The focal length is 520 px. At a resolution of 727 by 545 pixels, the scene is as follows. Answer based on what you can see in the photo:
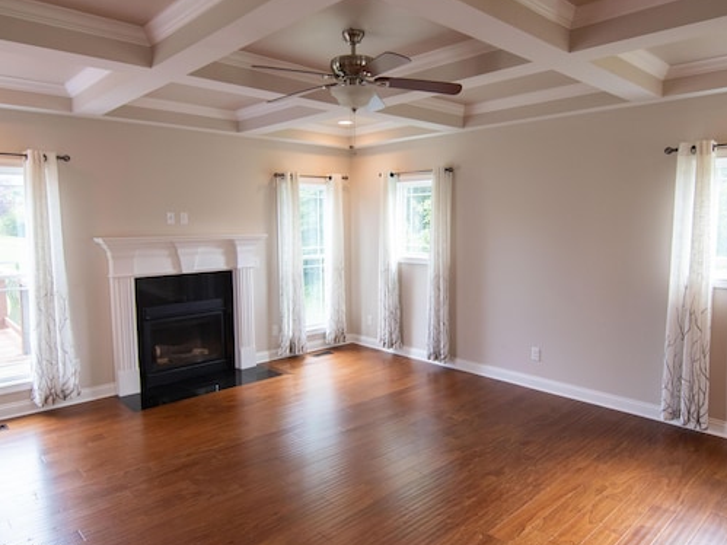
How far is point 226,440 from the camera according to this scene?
393 centimetres

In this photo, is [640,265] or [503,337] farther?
[503,337]

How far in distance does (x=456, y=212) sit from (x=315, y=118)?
1.81 m

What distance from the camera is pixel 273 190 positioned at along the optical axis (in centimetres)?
594

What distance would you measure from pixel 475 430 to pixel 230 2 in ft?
10.8

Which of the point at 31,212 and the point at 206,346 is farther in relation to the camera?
the point at 206,346

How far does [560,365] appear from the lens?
4.79 metres

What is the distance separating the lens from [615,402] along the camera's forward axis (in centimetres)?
442

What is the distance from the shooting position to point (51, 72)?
3924mm

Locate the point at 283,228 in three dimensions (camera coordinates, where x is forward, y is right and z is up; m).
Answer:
(5.96, -0.91, 0.51)

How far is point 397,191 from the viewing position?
20.1ft

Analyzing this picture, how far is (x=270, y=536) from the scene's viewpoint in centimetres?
275

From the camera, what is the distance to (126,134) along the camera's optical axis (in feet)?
16.0

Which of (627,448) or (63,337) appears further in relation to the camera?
(63,337)

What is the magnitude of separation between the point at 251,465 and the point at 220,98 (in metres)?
3.19

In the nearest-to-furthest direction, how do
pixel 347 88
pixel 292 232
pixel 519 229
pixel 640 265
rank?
pixel 347 88, pixel 640 265, pixel 519 229, pixel 292 232

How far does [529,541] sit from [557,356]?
7.99 feet

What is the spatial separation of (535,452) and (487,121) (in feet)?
10.0

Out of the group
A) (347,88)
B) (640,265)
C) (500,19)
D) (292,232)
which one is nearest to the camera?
(500,19)

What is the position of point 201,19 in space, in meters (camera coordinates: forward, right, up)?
(2.65, -0.81, 1.28)

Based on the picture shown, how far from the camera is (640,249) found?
13.8 ft

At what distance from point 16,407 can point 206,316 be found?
1778 mm

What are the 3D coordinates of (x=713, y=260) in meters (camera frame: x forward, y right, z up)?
(3.74, 2.59, 0.09)
